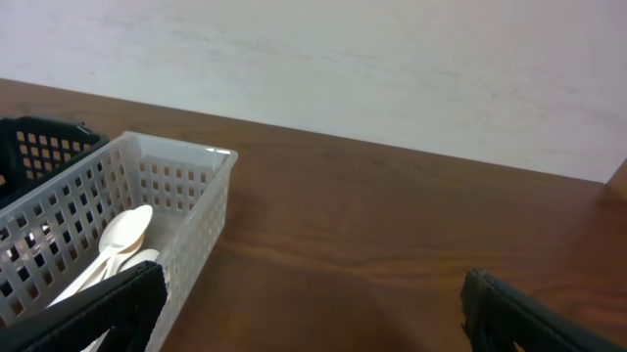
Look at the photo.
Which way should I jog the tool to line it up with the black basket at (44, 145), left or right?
left
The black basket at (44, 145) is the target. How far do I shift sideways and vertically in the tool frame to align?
left: 28.6 cm, then down: 4.0 cm
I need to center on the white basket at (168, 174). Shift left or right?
left
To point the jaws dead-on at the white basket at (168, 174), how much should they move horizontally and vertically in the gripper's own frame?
left: 15.1 cm, then down: 6.7 cm
